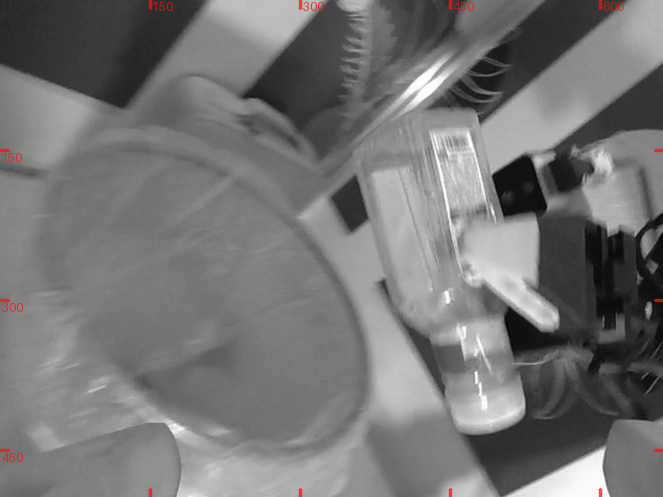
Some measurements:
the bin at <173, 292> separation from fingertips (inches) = 17.4
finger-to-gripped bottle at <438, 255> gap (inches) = 6.2
